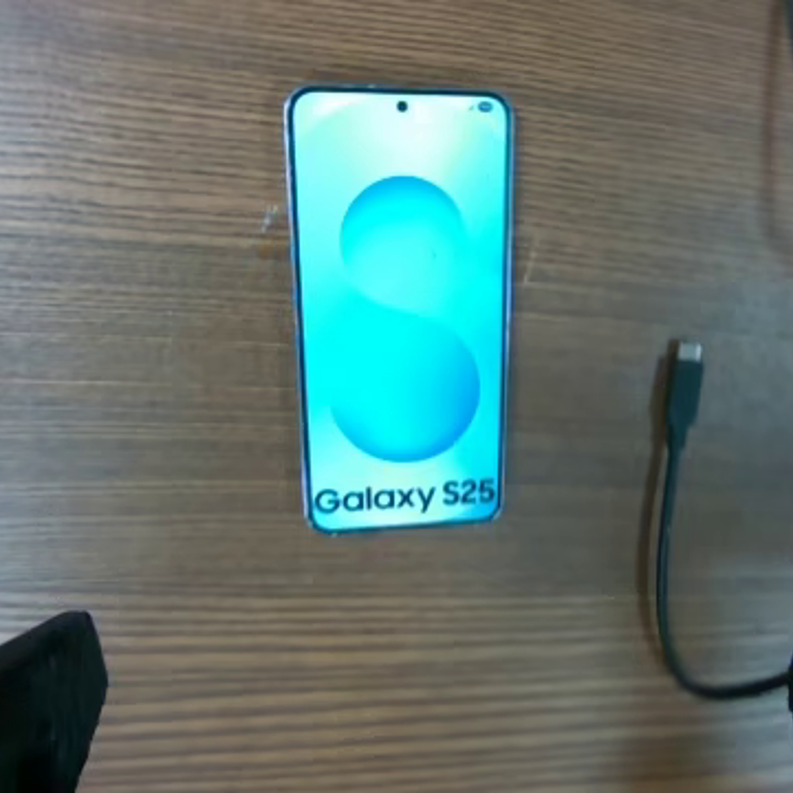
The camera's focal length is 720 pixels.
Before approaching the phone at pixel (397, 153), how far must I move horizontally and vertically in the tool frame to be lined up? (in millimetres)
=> left by 17 and up by 43
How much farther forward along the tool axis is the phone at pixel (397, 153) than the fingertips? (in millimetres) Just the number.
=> 162
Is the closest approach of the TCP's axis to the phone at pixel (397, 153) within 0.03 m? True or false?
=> false
